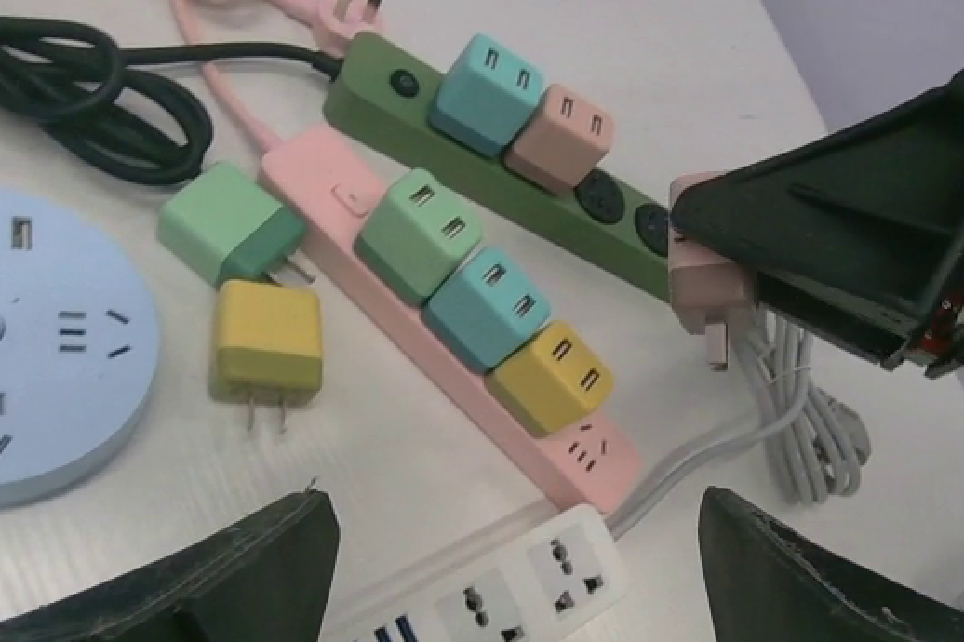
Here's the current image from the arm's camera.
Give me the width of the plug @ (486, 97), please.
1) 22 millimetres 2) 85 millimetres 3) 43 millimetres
3)

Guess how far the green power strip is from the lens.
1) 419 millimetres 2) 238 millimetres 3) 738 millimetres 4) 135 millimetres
1)

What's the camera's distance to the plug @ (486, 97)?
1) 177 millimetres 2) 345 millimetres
2)

